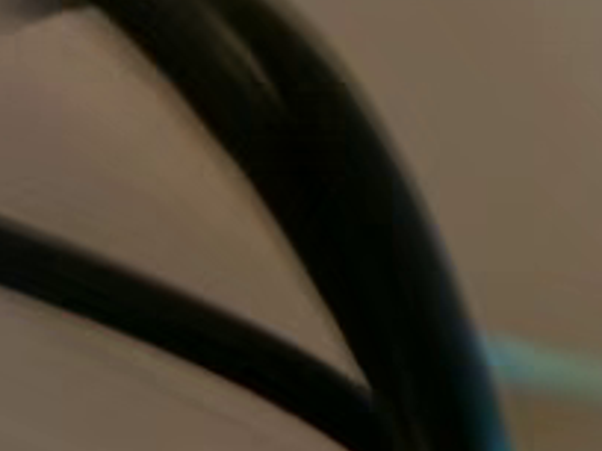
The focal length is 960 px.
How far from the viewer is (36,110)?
0.535 m

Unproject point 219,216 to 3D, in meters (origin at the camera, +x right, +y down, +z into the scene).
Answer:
(-0.053, -0.006, 0.717)

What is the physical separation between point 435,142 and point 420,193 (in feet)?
0.313

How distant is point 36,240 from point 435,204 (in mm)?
300

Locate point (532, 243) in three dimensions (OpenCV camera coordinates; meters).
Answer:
(0.186, 0.014, 0.756)

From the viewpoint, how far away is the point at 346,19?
20.27 inches

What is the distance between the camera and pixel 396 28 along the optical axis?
507 mm

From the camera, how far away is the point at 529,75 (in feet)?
1.684

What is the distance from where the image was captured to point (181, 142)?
2.165 feet

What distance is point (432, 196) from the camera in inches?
28.38

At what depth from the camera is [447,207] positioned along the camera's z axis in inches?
28.88

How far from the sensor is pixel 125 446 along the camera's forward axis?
0.653 meters

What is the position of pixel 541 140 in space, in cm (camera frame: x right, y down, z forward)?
(14.9, -5.4, 58.2)

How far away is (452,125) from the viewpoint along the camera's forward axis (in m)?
0.598
